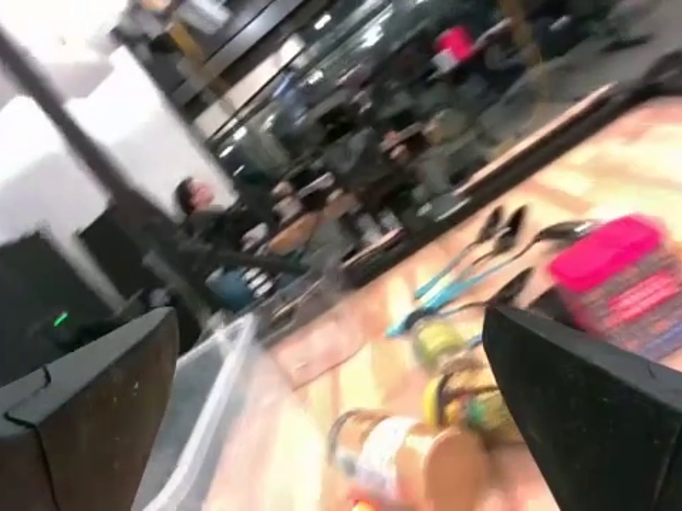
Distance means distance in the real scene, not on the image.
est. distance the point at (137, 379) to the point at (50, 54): 379.9 cm
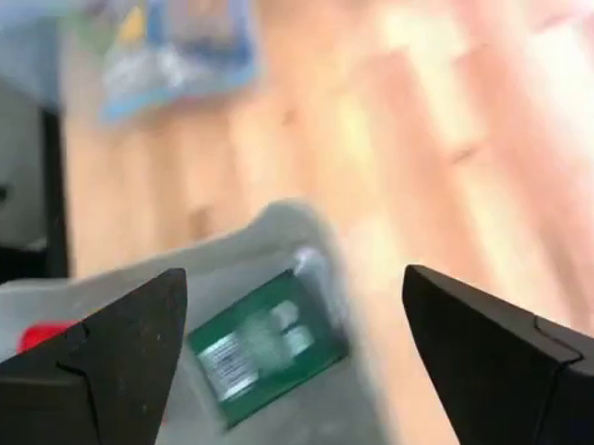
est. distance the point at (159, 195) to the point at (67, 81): 13.1 cm
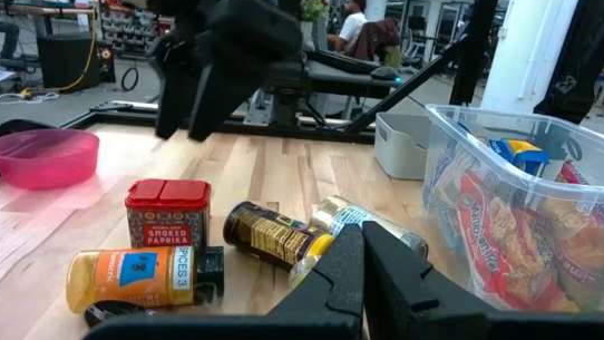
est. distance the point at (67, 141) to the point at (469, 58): 76.4 cm
